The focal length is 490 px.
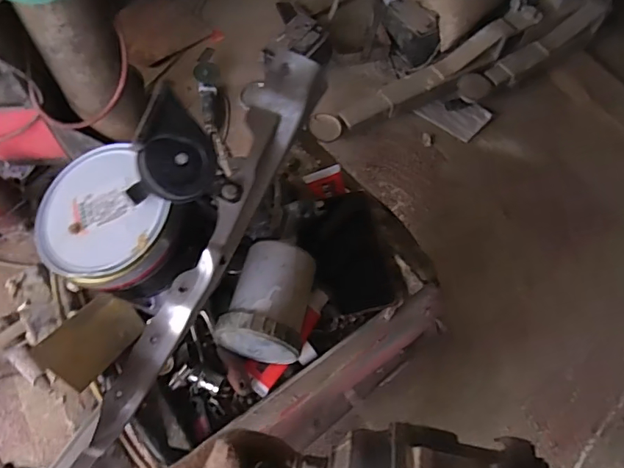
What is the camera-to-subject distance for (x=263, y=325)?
51.7cm

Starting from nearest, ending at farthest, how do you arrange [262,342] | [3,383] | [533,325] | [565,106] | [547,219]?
[262,342] → [3,383] → [533,325] → [547,219] → [565,106]

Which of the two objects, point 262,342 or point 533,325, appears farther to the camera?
point 533,325

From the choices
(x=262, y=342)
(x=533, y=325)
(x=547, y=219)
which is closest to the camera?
(x=262, y=342)

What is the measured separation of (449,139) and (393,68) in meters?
0.42

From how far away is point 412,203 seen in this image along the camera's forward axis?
173.8cm

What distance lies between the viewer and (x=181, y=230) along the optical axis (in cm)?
51.5

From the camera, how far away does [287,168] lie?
69.8 cm

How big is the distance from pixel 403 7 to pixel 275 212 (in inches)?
62.36

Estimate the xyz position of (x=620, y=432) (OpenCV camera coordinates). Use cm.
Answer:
(85.7, 54.9, 140.8)

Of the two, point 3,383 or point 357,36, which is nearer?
point 3,383

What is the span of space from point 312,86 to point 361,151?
125.8cm

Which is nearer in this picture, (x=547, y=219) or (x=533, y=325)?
(x=533, y=325)

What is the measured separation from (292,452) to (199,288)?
0.772 feet

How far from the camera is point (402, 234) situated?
0.65 m

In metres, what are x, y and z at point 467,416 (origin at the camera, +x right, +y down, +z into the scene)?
(0.447, 0.525, 1.444)

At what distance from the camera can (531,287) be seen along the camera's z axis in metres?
1.61

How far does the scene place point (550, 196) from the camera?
5.810 ft

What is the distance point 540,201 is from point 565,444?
798 mm

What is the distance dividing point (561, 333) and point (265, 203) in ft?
4.13

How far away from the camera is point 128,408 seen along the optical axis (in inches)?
19.07

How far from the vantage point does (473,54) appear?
1898mm

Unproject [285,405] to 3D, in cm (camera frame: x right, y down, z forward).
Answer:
(-3.3, 20.8, 60.3)
